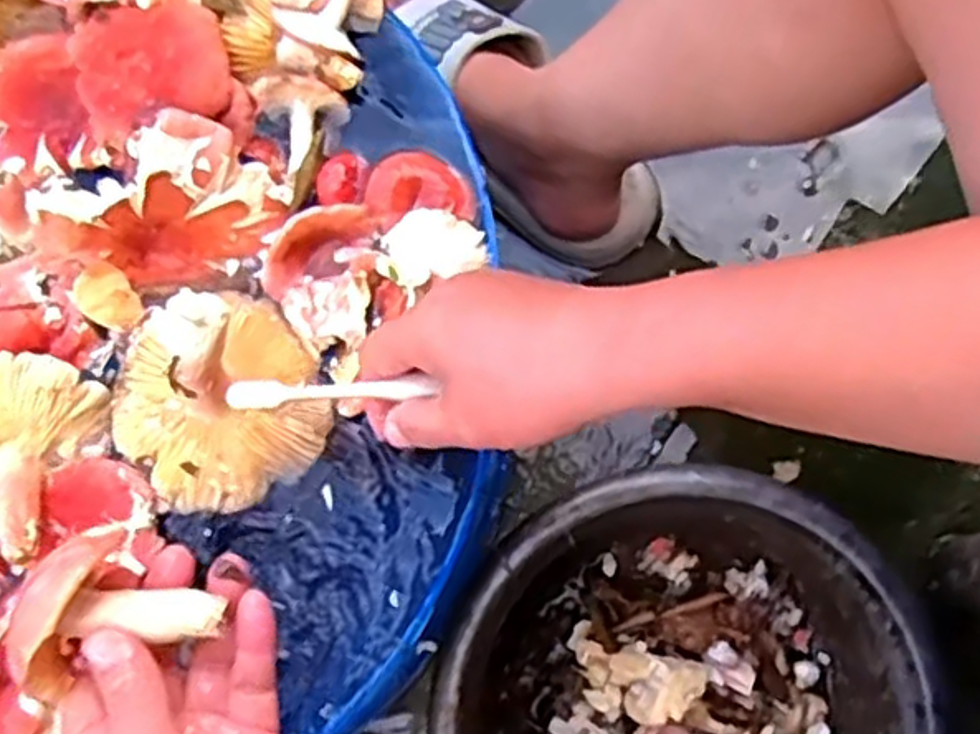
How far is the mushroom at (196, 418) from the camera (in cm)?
48.5
